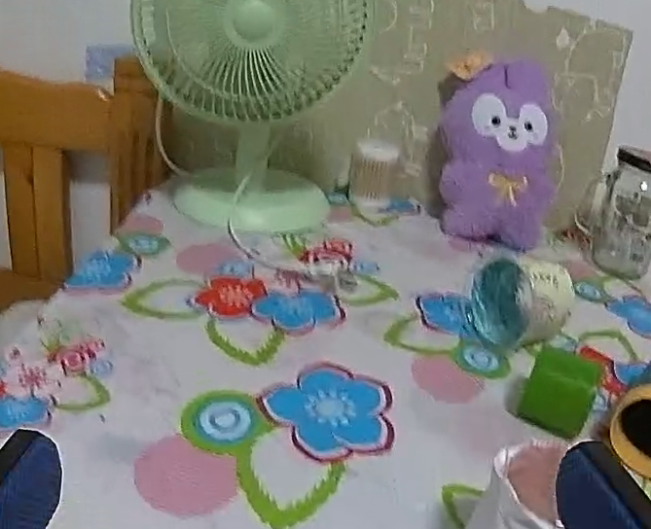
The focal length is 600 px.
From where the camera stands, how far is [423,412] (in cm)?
37.7

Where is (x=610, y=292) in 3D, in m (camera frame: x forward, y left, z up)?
(0.598, -0.310, -0.030)

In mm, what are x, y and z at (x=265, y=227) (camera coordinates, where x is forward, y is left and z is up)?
(609, 61, 38)

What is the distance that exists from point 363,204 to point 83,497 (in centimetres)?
52.0

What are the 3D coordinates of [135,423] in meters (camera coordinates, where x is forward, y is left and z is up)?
(0.326, 0.109, -0.092)

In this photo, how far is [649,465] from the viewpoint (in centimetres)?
34.0

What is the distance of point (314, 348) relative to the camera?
429 millimetres

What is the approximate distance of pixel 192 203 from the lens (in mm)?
623

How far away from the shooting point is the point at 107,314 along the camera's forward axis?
0.42 meters

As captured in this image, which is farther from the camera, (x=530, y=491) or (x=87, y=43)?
(x=87, y=43)

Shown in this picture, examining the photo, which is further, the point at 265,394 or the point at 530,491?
the point at 265,394

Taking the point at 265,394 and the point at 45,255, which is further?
the point at 45,255

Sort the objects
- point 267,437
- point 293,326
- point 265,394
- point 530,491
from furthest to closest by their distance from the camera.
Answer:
point 293,326 → point 265,394 → point 267,437 → point 530,491

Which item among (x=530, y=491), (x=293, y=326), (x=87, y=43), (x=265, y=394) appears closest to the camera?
(x=530, y=491)

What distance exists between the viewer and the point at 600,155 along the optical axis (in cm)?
72.9

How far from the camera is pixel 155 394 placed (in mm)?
354

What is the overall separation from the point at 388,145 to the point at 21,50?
500 millimetres

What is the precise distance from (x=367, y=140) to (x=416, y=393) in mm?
403

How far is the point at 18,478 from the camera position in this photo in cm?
8.8

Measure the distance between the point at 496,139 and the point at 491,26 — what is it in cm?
15.6

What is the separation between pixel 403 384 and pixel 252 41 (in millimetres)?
306

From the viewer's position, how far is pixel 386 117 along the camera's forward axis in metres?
0.72

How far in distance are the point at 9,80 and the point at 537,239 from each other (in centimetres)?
69.0
